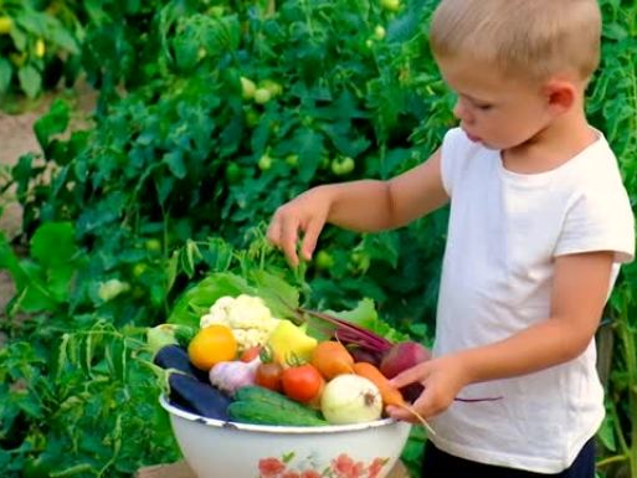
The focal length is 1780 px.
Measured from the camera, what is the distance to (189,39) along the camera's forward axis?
465cm

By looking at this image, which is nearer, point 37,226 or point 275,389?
point 275,389

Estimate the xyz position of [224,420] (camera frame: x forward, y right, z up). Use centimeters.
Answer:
(257, -14, -26)

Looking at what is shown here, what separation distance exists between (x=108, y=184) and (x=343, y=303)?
3.54 ft

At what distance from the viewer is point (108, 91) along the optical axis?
218 inches

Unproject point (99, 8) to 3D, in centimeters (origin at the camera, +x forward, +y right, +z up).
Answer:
(736, -90, 96)

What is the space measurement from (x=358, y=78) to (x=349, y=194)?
1500 millimetres

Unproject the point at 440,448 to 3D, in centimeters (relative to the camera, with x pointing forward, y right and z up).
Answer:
(283, 19, -33)

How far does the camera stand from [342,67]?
4328mm

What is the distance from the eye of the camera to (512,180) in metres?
2.60

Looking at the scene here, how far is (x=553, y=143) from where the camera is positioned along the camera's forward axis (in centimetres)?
261

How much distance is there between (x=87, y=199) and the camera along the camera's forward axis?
16.8 ft

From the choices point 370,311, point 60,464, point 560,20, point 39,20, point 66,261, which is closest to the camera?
point 560,20

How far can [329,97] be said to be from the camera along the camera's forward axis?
14.2 feet

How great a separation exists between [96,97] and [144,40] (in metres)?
1.60

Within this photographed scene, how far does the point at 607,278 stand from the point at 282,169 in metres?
1.82

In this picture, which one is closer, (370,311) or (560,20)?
(560,20)

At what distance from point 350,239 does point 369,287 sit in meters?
0.16

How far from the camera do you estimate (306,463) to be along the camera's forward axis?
2.55 metres

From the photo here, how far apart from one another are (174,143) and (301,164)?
1.69ft

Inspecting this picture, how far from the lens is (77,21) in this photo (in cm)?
744

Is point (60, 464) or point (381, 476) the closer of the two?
point (381, 476)

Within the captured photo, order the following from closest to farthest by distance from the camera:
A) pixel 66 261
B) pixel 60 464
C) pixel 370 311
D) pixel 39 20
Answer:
pixel 370 311 → pixel 60 464 → pixel 66 261 → pixel 39 20
